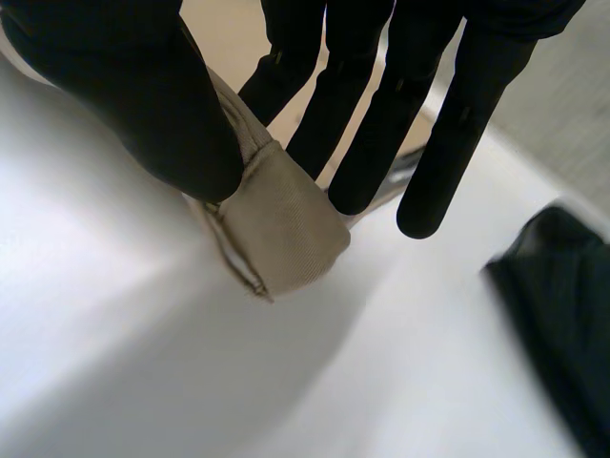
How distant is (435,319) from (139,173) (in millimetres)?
195

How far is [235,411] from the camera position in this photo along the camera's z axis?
154 millimetres

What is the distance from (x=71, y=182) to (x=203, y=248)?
0.07 m

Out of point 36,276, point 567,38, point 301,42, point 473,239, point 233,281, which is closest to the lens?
point 301,42

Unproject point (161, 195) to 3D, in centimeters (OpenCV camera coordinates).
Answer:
(-7.4, -1.6, 20.0)

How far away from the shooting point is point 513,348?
24.7 cm

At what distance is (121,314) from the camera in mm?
160

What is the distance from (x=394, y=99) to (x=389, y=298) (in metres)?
0.14

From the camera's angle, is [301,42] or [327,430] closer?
[301,42]

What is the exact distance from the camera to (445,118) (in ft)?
0.38

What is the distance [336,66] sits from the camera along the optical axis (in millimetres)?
131

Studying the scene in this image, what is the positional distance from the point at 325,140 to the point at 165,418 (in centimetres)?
12.1

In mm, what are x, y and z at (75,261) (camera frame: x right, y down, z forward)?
(-99, 16, 164)

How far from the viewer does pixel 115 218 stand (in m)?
0.18

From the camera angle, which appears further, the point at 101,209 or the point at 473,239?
the point at 473,239

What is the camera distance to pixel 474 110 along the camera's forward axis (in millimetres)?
112

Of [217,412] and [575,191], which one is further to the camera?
[575,191]

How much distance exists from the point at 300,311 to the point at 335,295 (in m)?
0.03

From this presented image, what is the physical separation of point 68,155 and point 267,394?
15.3cm

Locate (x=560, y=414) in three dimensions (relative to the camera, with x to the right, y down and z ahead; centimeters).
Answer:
(15.7, 11.4, 22.6)

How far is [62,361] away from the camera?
143 millimetres

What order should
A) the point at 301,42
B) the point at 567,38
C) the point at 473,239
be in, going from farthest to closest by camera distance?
the point at 567,38, the point at 473,239, the point at 301,42

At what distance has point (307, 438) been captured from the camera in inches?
6.27
